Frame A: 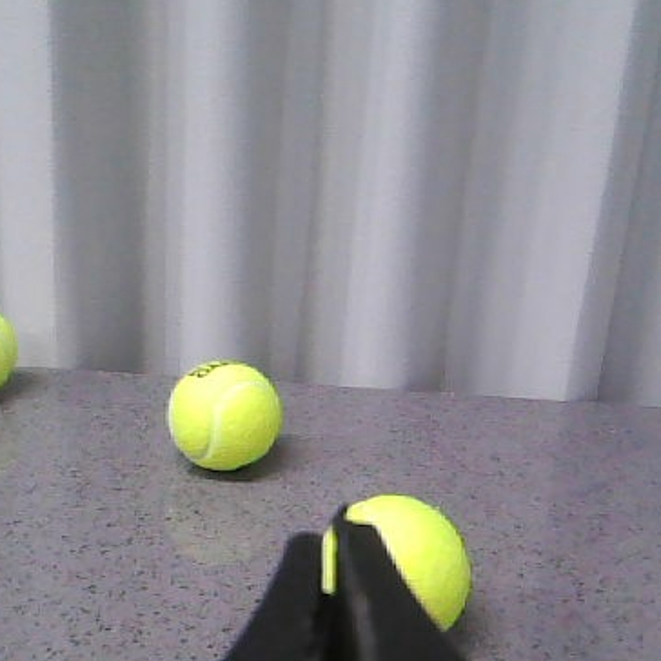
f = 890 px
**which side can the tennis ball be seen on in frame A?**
Left

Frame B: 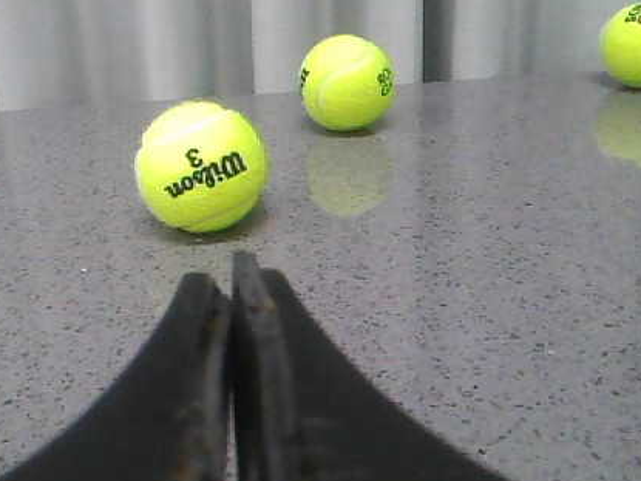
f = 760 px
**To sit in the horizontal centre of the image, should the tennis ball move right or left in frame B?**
Right

